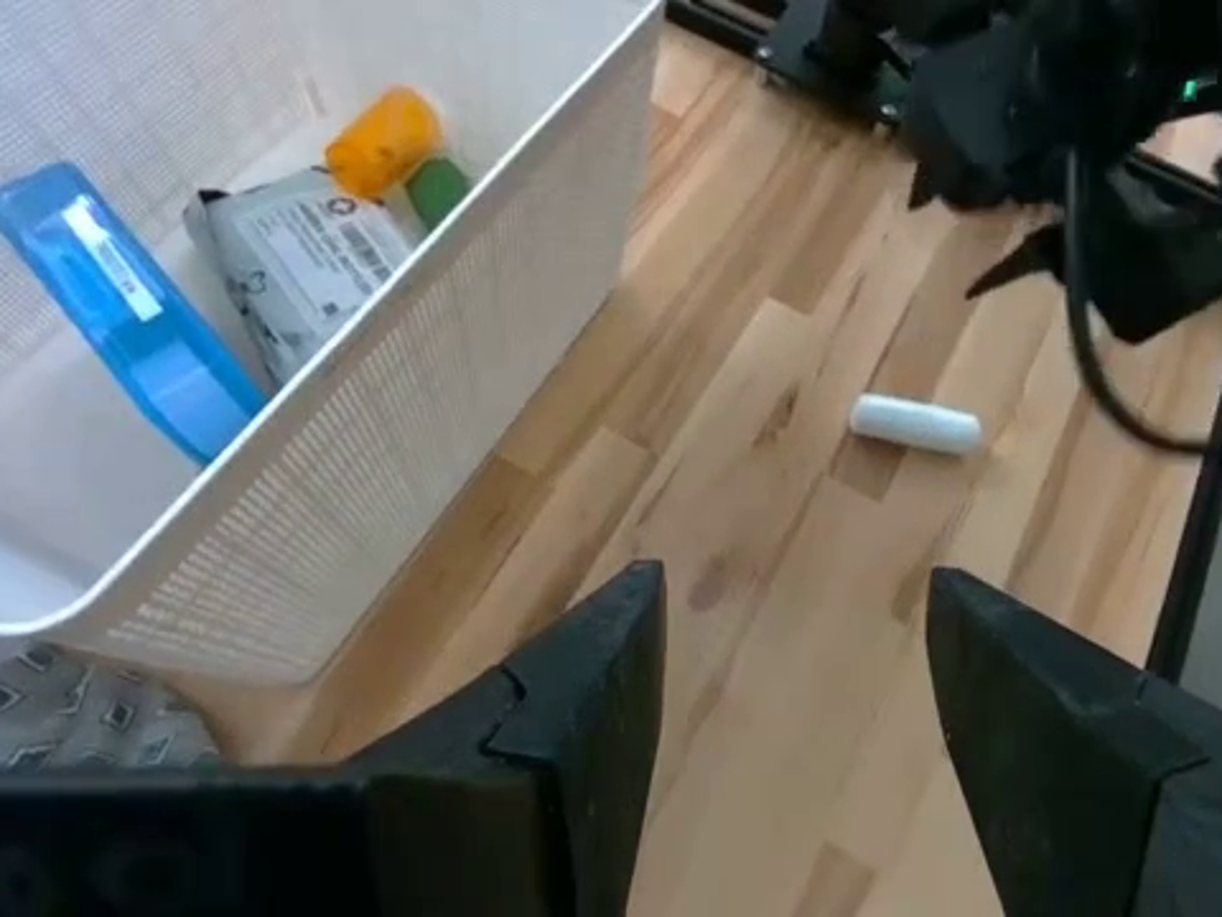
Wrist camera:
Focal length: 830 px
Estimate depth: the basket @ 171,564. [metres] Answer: 0.256 m, roughly.
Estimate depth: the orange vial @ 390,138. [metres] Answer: 0.508 m, roughly.
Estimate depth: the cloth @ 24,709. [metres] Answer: 0.387 m, roughly.
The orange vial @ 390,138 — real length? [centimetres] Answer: Around 7.5 cm long.
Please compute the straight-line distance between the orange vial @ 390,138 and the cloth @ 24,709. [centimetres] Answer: They're about 36.2 cm apart.
